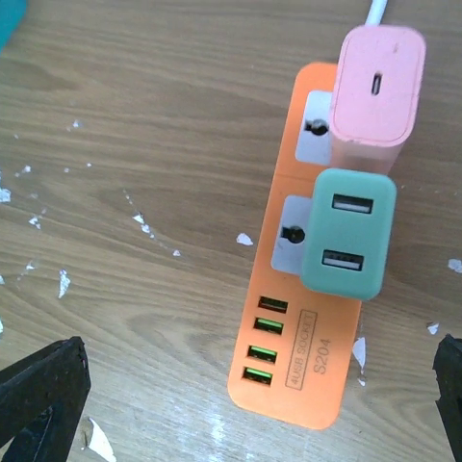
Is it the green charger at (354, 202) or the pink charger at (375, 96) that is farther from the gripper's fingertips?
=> pink charger
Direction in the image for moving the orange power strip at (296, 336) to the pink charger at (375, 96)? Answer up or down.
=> up
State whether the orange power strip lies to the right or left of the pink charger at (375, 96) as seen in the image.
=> left
